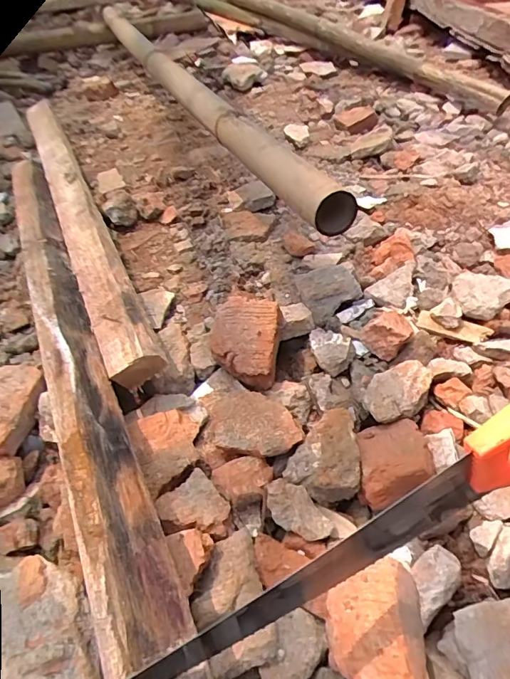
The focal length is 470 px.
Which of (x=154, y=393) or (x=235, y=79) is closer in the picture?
(x=154, y=393)

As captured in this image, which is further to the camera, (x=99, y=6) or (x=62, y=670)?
(x=99, y=6)

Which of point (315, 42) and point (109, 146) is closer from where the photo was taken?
point (109, 146)

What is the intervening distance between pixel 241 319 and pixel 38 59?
1320 millimetres

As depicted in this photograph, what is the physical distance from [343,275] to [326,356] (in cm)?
13.5

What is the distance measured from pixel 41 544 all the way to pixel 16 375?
201 millimetres

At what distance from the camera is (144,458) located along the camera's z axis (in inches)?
19.70

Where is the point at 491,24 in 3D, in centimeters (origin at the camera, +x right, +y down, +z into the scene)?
(55.2, -73.4, 110.4)

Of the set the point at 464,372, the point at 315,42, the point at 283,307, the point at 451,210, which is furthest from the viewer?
the point at 315,42

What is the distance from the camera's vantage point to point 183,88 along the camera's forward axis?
872 millimetres

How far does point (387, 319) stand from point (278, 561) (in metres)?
0.296

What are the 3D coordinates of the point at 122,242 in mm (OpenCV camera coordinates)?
(-227, -166, 810)

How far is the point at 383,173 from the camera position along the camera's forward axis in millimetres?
902

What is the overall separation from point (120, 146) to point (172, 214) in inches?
12.53

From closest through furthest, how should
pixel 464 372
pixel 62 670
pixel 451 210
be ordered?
pixel 62 670, pixel 464 372, pixel 451 210

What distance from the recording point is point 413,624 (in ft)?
1.227

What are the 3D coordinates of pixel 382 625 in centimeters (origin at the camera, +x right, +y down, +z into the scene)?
(9.9, 22.3, 36.8)

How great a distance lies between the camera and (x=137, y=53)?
4.273 feet

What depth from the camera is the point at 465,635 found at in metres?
0.382

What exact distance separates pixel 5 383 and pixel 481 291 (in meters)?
0.617

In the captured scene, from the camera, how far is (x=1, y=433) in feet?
1.714

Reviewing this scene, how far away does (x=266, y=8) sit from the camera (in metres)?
1.476

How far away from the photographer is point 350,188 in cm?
87.3
